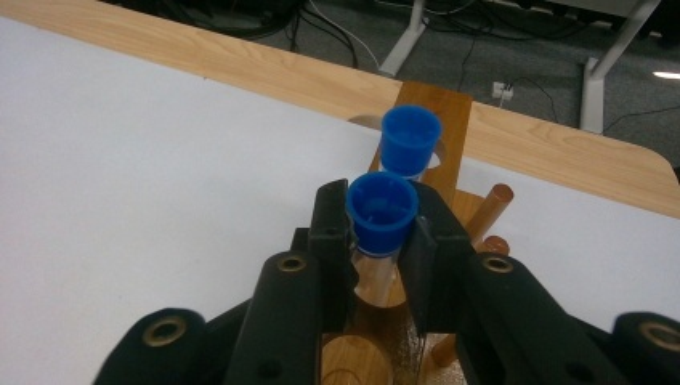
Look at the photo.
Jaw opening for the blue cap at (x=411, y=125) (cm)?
I'd put it at 1.2 cm.

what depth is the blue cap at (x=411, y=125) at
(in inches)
Somewhere near 3.1 in.

